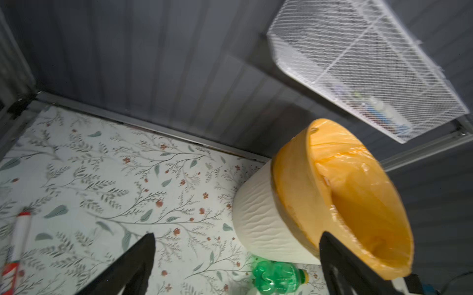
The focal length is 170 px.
side-to-side offset of the bin at (256, 225) from fingertips
No need to be exact.
Answer:
Right: 47 mm
how far do I still have to push forward to be even with the bin at (256, 225)
No need to be exact.
Answer:
197 mm
